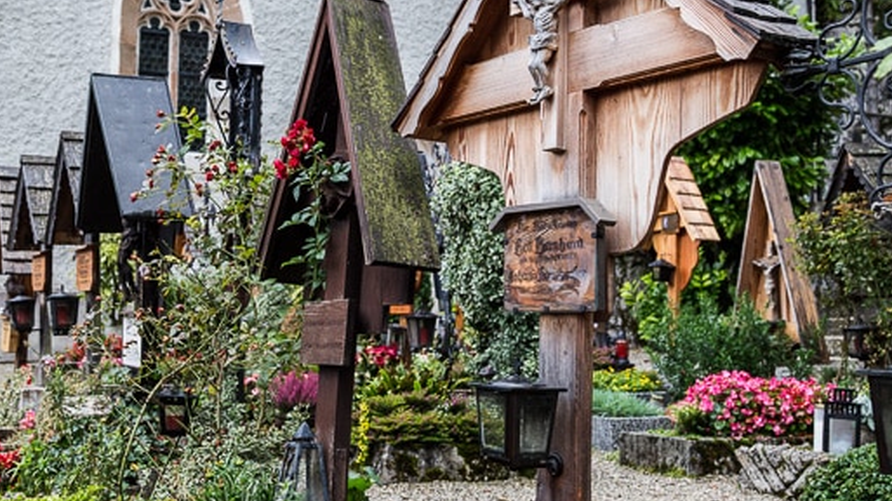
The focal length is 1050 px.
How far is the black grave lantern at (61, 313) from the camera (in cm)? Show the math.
Endpoints: (63, 291), (63, 335)
True size ≈ 31.9 cm
Size in the image = 335 - 291 = 44 px
Distance = focal length * true size / size in the image = 1050 * 31.9 / 44 = 761.2 cm
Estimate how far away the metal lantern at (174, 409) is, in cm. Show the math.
Endpoints: (173, 387), (173, 437)
True size ≈ 26.6 cm
Size in the image = 437 - 387 = 50 px
Distance = focal length * true size / size in the image = 1050 * 26.6 / 50 = 558.6 cm
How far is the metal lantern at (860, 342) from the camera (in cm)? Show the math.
Endpoints: (861, 321), (861, 362)
True size ≈ 36.6 cm
Size in the image = 362 - 321 = 41 px
Distance = focal length * true size / size in the image = 1050 * 36.6 / 41 = 937.3 cm
